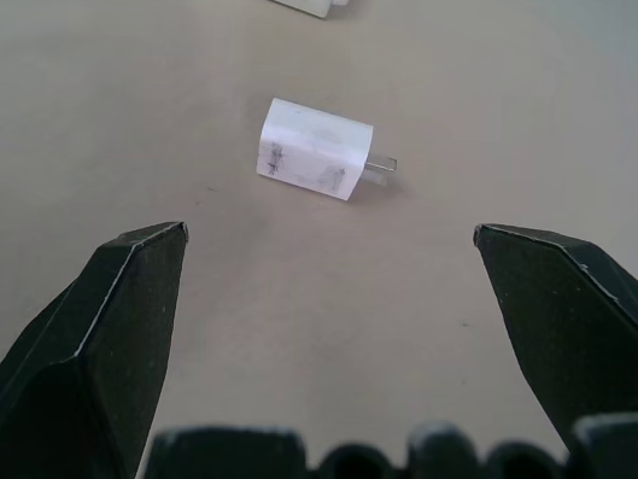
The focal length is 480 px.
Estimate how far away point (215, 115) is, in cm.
23.4
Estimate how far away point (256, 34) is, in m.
0.264
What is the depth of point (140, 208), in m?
0.205
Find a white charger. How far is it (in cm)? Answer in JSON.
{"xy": [315, 150], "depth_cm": 20.3}
